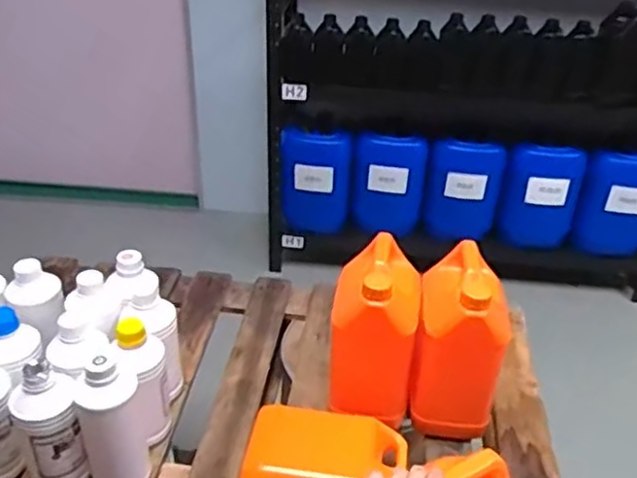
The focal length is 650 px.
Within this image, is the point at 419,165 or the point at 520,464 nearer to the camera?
the point at 520,464

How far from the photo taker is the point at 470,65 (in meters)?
2.242

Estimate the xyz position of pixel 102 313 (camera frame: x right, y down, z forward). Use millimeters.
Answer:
(-351, 121, 1059)

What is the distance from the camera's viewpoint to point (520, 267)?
102.28 inches

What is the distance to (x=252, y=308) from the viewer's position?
1335 mm

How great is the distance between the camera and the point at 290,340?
52.27 inches

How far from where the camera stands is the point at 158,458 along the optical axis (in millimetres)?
1037

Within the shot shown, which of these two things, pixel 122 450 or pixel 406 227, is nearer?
pixel 122 450

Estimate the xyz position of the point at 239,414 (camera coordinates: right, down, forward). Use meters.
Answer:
(-0.132, 0.294, 1.086)

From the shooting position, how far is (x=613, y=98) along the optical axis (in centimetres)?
219.1

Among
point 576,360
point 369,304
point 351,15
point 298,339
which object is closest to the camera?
point 369,304

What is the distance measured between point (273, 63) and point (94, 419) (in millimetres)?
1521

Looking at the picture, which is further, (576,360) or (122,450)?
(576,360)

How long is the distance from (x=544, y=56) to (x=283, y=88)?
35.46 inches

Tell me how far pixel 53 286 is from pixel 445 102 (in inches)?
64.17

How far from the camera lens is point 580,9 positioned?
2.110 metres

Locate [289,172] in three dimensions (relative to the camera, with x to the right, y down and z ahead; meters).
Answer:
(-0.105, -0.244, 2.373)

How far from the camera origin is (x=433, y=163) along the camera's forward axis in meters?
2.340

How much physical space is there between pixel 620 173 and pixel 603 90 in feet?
0.965

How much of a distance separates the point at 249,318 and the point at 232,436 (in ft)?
0.965

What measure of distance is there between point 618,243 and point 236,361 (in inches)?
69.85

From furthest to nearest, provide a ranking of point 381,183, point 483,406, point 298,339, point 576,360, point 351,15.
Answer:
point 576,360 → point 381,183 → point 351,15 → point 298,339 → point 483,406

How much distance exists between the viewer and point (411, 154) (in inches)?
91.43
